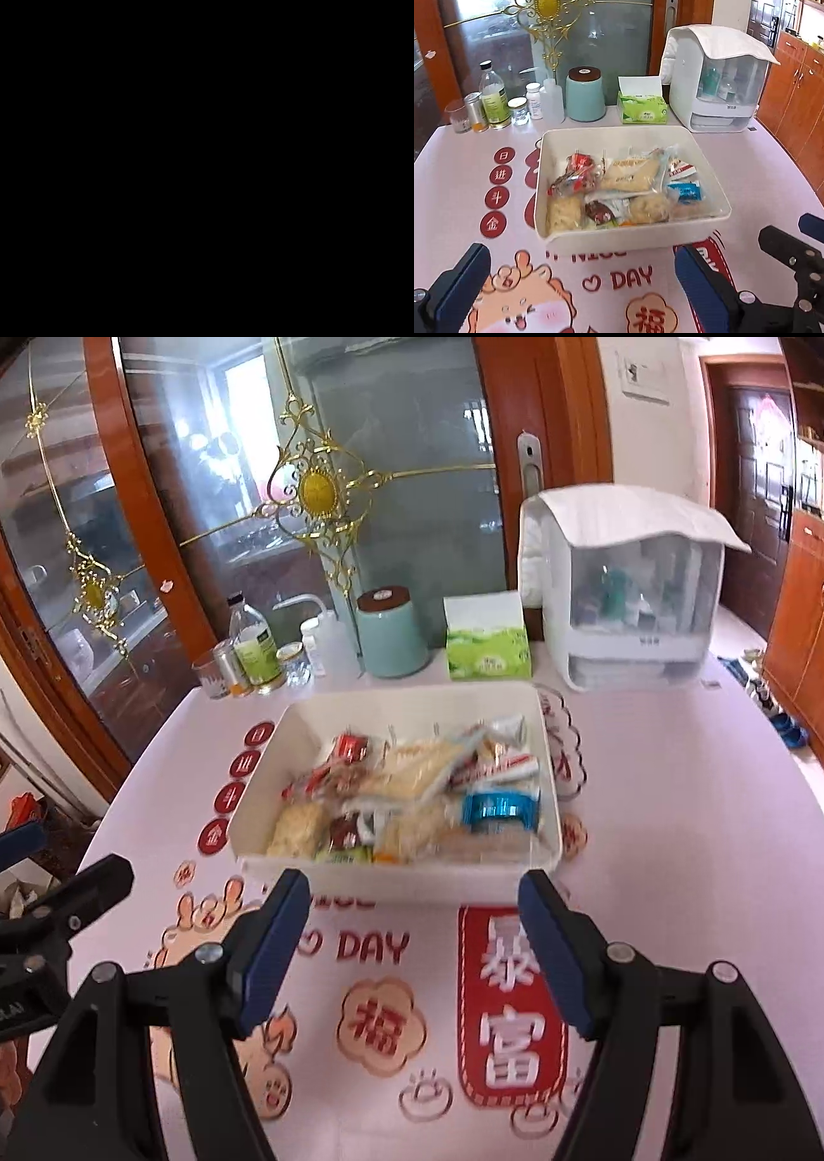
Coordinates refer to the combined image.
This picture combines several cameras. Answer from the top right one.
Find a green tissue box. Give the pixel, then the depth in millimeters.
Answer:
(643, 107), 629 millimeters

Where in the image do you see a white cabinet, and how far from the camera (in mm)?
(716,82), 562 mm

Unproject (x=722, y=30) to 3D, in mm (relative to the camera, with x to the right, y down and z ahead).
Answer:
(274, -339, 485)

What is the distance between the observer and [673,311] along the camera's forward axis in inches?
12.29

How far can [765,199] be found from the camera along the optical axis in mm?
498

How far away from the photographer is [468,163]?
504mm

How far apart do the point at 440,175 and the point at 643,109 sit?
0.558 meters

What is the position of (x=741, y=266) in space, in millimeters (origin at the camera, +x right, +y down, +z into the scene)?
(236, 177, 373)

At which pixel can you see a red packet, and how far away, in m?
(580, 163), 0.485 m

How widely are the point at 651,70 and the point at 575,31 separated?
0.858ft

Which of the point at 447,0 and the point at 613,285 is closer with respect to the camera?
the point at 613,285

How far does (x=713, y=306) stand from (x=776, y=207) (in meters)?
0.542

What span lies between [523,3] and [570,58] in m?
0.216

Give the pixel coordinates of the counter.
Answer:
[435, 198]

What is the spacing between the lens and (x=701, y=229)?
0.363 metres

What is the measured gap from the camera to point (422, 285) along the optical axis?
27.1 cm

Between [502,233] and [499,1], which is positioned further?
[499,1]

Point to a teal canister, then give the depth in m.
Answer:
(586, 96), 0.595 m

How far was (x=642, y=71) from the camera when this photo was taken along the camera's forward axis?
0.717 meters

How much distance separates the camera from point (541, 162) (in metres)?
0.403

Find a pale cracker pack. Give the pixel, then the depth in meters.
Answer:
(632, 175), 0.432 meters

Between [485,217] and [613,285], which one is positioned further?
[485,217]

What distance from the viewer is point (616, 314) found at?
303mm
